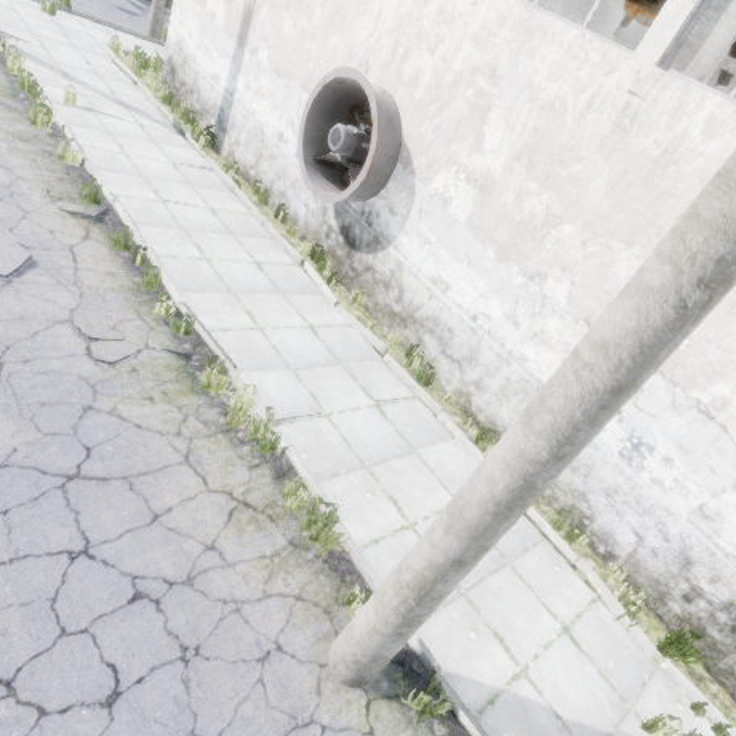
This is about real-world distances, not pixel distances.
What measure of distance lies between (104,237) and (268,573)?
631 cm

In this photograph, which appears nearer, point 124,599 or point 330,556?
point 124,599

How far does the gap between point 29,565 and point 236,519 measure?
1.80 m

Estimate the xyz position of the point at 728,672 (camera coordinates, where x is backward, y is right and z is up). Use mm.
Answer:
(-6128, 4641, -3928)

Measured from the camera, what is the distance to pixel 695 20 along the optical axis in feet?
20.4

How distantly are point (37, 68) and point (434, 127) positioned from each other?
1047 cm

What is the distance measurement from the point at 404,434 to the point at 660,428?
3.49 m

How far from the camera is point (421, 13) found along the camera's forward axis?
8896mm

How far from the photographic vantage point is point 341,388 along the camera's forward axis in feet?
26.1

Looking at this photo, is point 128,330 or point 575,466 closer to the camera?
point 128,330

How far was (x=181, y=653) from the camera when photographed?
409 centimetres

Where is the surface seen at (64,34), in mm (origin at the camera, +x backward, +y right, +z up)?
(-16302, -8926, 9762)

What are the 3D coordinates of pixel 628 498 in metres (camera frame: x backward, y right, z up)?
(-6.92, 3.65, -1.85)

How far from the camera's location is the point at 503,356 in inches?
323

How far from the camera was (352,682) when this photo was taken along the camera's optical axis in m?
4.34

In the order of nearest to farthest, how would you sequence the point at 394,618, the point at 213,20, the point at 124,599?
the point at 394,618
the point at 124,599
the point at 213,20

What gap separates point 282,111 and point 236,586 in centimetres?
1045

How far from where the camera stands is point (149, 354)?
679 cm

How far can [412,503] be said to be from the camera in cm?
658

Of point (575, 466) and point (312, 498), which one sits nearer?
point (312, 498)

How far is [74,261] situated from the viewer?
771 centimetres

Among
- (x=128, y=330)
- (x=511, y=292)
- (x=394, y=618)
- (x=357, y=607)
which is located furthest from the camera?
(x=511, y=292)

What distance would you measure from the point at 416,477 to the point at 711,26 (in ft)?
80.2
